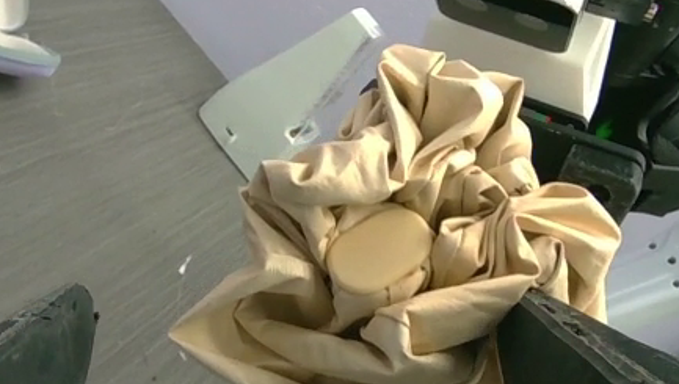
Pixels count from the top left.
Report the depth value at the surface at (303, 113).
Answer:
Roughly 69.3cm from the viewpoint.
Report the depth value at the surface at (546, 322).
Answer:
Roughly 12.0cm from the viewpoint.
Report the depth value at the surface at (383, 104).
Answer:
Roughly 14.5cm from the viewpoint.
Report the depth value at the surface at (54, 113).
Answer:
Roughly 56.4cm from the viewpoint.
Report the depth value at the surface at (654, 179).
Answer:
Roughly 30.3cm from the viewpoint.
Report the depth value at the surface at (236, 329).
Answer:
Roughly 13.9cm from the viewpoint.
